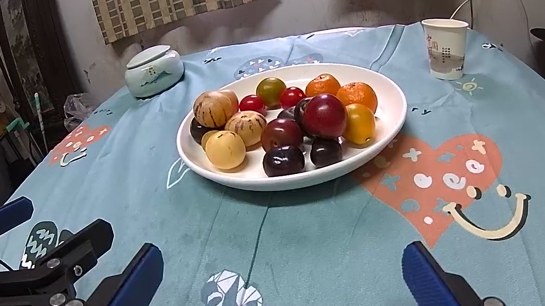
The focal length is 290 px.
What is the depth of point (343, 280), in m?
0.177
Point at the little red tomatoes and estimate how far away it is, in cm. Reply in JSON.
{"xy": [252, 102], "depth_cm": 34.7}
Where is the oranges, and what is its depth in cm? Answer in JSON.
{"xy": [357, 94], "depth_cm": 29.4}
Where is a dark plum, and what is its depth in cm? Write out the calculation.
Location: (284, 160)
Edge pixels: (262, 163), (304, 158)
Apparent size = sqrt((304 - 262)^2 + (163 - 158)^2) = 42 px
Real size ≈ 3.5 cm
Distance = focal length * real size / apparent size = 290 * 3.5 / 42 = 24.2 cm
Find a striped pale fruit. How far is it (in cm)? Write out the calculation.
Location: (213, 109)
Edge pixels: (200, 123), (226, 94)
Apparent size = sqrt((226 - 200)^2 + (123 - 94)^2) = 39 px
Real size ≈ 4.3 cm
Distance = focal length * real size / apparent size = 290 * 4.3 / 39 = 32.0 cm
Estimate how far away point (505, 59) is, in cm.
36.1
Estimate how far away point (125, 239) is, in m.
0.245
